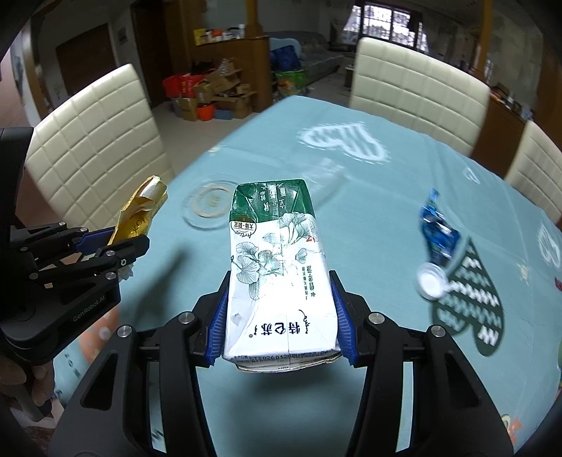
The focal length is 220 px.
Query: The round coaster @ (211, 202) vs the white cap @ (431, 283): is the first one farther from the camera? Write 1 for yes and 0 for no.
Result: 1
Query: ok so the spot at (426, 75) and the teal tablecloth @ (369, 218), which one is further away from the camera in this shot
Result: the spot at (426, 75)
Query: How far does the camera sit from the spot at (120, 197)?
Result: 20.4 in
